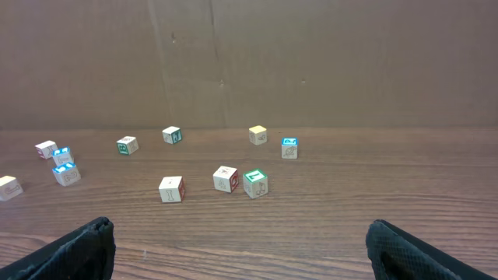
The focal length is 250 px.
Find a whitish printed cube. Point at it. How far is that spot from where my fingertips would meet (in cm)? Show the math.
Where the fingertips would meet: at (246, 231), depth ≈ 9.5 cm
Whitish printed cube: at (172, 187), depth ≈ 38.8 cm
Ahead = object depth - fingertip depth = 38.8 - 9.5 = 29.3 cm
Right of the fingertips ≈ -11.4 cm
Down from the fingertips ≈ 3.9 cm
Total distance = sqrt(ahead^2 + right^2 + down^2) = sqrt(29.3^2 + (-11.4)^2 + 3.9^2) = 31.7 cm
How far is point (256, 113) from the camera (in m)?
0.629
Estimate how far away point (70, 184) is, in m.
0.469
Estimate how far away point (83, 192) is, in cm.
44.5
